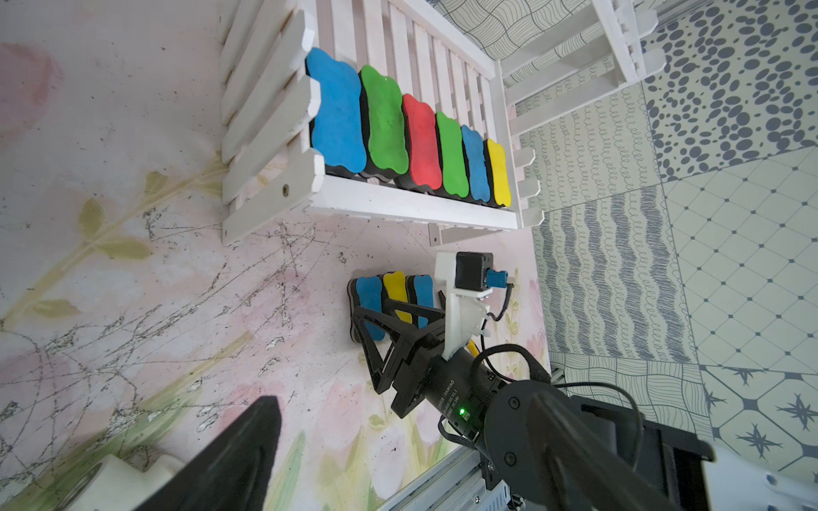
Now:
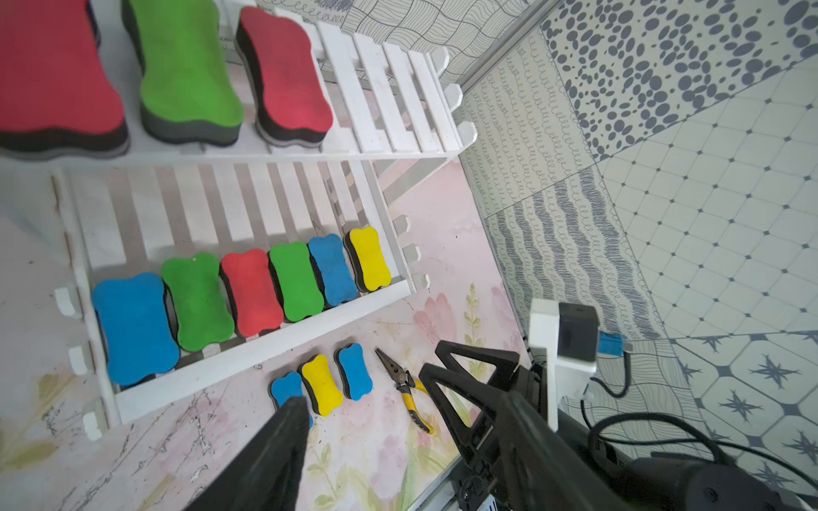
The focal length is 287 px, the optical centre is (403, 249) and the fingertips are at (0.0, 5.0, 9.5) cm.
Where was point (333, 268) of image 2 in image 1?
[476, 163]
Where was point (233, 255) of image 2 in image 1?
[411, 97]
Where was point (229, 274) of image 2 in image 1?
[408, 113]
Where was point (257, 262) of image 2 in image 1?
[428, 117]
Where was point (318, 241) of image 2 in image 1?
[468, 131]
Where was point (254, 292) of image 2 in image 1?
[423, 143]
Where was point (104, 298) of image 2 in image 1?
[317, 64]
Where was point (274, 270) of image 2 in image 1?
[438, 133]
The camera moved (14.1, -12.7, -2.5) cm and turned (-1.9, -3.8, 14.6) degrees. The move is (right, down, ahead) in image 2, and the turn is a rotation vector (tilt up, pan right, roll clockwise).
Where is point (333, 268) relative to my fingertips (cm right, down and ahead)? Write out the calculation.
Same point in image 1: (476, 163)
Lens distortion: small
Without the rotation = (476, 163) rotated by (1.9, 3.8, -14.6) degrees = (471, 132)
Disparity in x = 471 − 333 = 138 px
Pixels from centre = 471 − 403 = 68 px
Depth = (focal length × move right − pixels from centre × move ahead) / disparity = (287 × 14.1 − 68 × (-2.5)) / 138 = (4046.7 − (-170)) / 138 = 4216.7 / 138 = 30.6 cm
Right of the camera = (x − centre x) × depth / focal length = (333 − 403) × 30.6 / 287 = -7.5 cm
Down from the camera = (y − centre y) × depth / focal length = (268 − 249) × 30.6 / 287 = 2.0 cm
From the fingertips = (right, down, depth) − fingertips = (-7.5, 2.0, 30.6) − (0.0, 5.0, 9.5) = (-7.5, -3.0, 21.1) cm
Between the fingers? no
